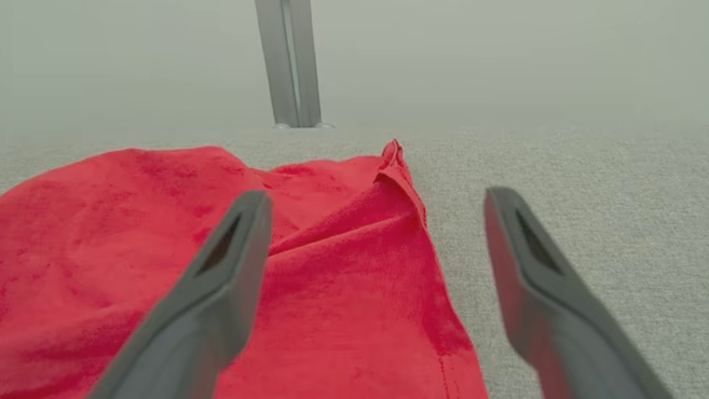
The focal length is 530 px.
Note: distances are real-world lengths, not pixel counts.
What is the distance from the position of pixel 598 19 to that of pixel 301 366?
65.5 cm

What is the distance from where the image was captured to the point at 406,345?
0.256 meters

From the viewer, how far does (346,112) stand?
810mm

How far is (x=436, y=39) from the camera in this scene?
74.0cm

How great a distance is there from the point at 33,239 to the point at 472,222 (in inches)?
10.47

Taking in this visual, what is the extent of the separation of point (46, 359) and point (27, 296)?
7.3 cm

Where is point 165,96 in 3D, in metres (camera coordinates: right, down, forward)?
(-0.299, -0.163, 0.837)

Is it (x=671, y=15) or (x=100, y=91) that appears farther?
(x=100, y=91)

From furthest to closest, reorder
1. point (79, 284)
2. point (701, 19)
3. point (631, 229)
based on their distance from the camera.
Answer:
point (701, 19) → point (631, 229) → point (79, 284)

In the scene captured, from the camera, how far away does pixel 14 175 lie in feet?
1.493

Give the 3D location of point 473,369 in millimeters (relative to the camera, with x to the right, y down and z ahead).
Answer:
(53, 76, 245)

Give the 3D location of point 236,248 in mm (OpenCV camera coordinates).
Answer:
(-20, 8, 92)

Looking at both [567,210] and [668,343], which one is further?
[567,210]

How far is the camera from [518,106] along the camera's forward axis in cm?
77.9

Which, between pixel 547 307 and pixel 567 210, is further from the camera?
pixel 567 210

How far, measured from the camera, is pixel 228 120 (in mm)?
845

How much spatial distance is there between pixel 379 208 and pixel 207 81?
1.983ft

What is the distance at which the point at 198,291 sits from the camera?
0.271 ft

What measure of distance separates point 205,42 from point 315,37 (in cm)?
16.7

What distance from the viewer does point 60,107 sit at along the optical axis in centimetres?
86.7

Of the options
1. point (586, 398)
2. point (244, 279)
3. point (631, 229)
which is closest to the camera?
point (586, 398)

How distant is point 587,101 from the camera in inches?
30.06

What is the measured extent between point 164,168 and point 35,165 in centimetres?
20.4
